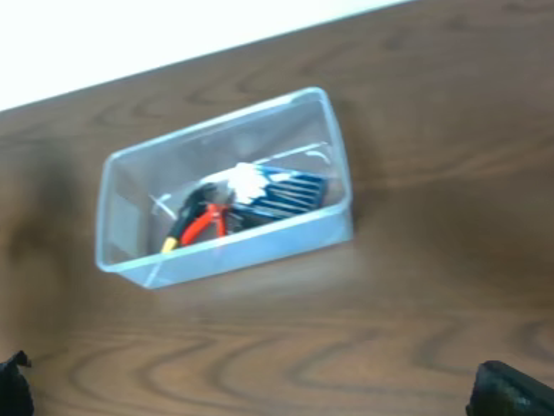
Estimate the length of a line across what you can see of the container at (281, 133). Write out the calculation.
Actual size: about 19.8 cm
Edge pixels: (199, 125), (236, 268)
Apparent size = sqrt((236 - 199)^2 + (268 - 125)^2) = 148 px
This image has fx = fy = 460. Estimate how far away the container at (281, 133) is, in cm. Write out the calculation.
Depth = focal length * actual size / apparent size = 460 * 19.8 / 148 = 61.5 cm
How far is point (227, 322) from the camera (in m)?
0.577
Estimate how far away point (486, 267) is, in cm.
49.7
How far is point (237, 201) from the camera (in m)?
0.643
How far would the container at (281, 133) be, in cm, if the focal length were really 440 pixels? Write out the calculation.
Depth = focal length * actual size / apparent size = 440 * 19.8 / 148 = 58.9 cm
